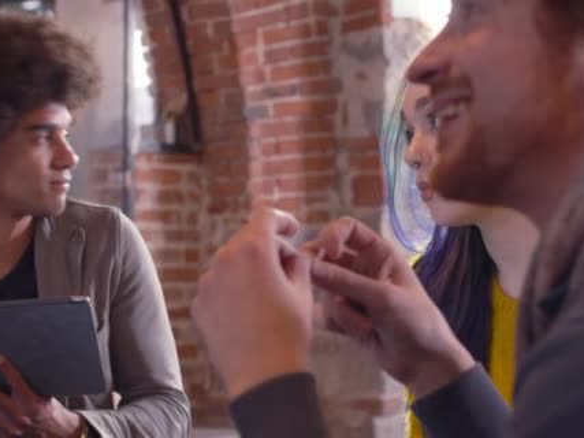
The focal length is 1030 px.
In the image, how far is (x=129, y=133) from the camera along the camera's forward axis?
12.9 feet

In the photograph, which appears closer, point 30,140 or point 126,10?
point 30,140

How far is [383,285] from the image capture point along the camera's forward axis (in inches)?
40.3

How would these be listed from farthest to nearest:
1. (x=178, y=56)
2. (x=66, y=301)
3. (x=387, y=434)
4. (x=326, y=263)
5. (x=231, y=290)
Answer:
(x=178, y=56), (x=387, y=434), (x=66, y=301), (x=326, y=263), (x=231, y=290)

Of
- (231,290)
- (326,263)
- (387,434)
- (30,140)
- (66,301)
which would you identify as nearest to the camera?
(231,290)

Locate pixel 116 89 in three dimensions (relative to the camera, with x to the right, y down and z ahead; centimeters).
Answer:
(-67, -49, 393)

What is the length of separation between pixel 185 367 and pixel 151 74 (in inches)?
47.7

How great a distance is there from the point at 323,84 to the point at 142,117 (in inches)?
35.8

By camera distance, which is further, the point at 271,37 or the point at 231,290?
the point at 271,37

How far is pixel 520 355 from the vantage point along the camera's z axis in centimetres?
72

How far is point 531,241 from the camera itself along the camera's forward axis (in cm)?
157

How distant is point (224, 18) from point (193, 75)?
0.99 ft

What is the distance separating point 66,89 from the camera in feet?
6.40

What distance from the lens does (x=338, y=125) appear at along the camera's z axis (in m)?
3.63

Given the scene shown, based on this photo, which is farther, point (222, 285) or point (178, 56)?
point (178, 56)

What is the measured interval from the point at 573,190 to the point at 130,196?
3.46m

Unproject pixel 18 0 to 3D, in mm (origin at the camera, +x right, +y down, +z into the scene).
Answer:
(-1096, -874, 4113)

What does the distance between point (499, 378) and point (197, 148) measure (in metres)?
2.76

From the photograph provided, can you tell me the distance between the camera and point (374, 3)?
348 cm

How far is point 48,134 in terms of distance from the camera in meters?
1.92

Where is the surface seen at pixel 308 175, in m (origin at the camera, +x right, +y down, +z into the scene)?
(0.06, -0.15, 3.68)

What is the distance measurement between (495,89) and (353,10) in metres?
2.87

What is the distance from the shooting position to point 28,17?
201 cm
